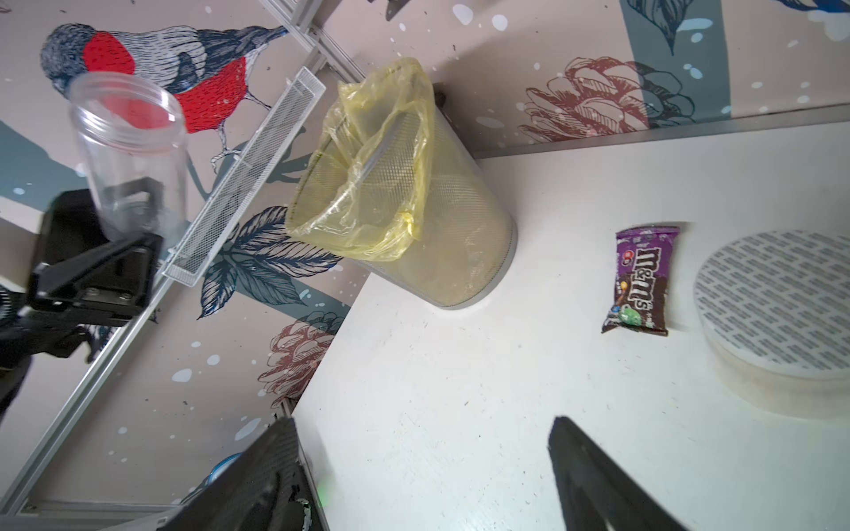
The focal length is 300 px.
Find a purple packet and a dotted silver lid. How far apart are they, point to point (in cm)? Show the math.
Purple packet: at (644, 244), depth ~ 33.7 cm
Dotted silver lid: at (771, 288), depth ~ 17.9 cm
Gap across the image ~ 5.3 cm
Depth gap = 33.7 - 17.9 = 15.8 cm
Total distance = sqrt(gap across the image**2 + depth gap**2) = sqrt(5.3**2 + 15.8**2) = 16.7 cm
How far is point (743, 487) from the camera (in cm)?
22.8
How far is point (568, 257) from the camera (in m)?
0.42
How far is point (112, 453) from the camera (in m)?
0.61
